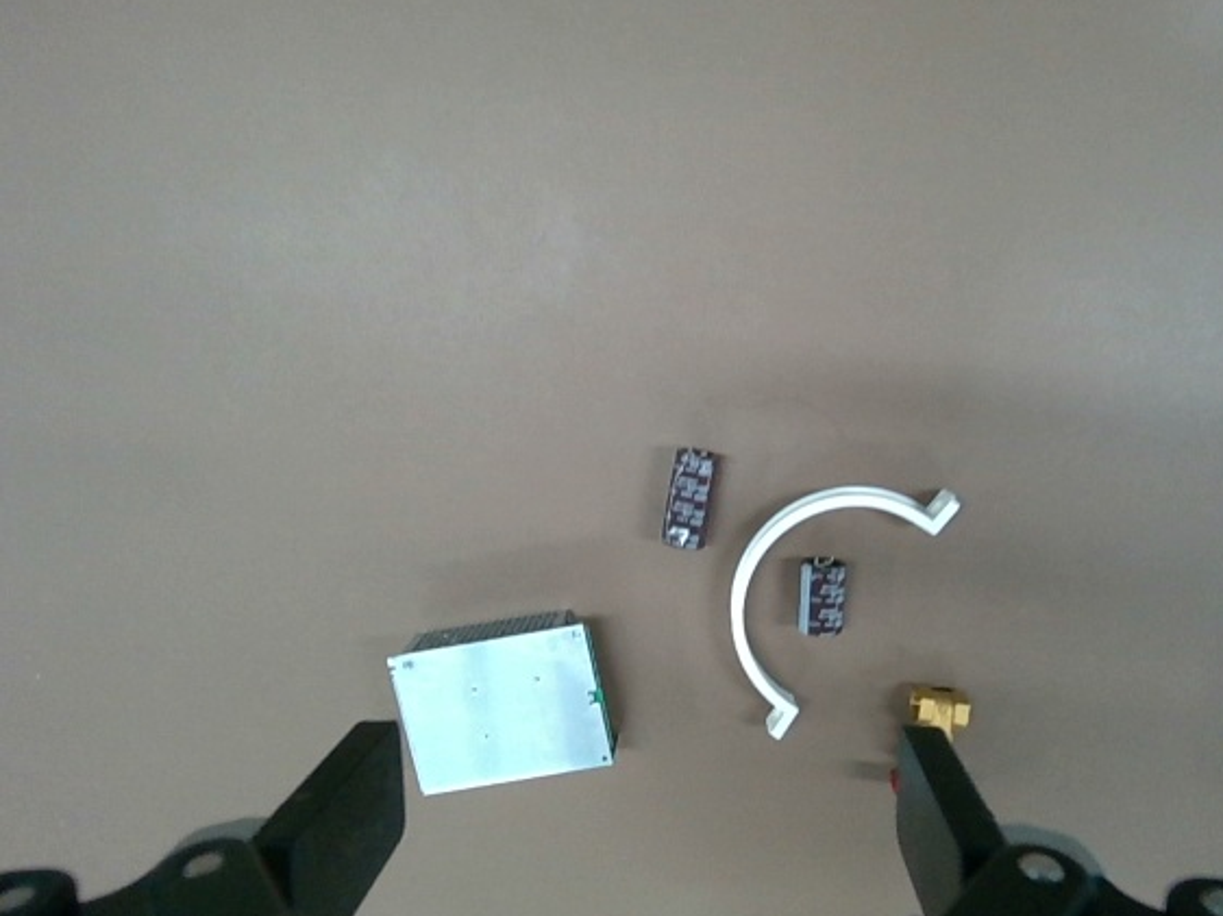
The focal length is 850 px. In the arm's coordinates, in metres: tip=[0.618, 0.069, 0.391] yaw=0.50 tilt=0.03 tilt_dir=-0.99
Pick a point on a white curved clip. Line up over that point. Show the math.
White curved clip: at (930, 518)
Where the gripper would land: (686, 478)
Error right in the image ≈ 0.156 m
Error up in the image ≈ -0.029 m
Image right, in the arm's axes = (cos(yaw), sin(yaw)) = (cos(0.50), sin(0.50)) = (0.878, 0.479)
Image up, in the arm's axes = (-sin(yaw), cos(yaw)) = (-0.479, 0.878)
Move = error right × image right + error up × image up = 0.156 × (0.878, 0.479) + (-0.029) × (-0.479, 0.878) = (0.151, 0.049) m
New position = tip + move = (0.618, 0.069) + (0.151, 0.049) = (0.769, 0.118) m
Distance to move = √(0.151² + 0.049²) = 0.159 m
Lined up before moving (within 0.02 m)? 0.159 ≥ 0.02, so no
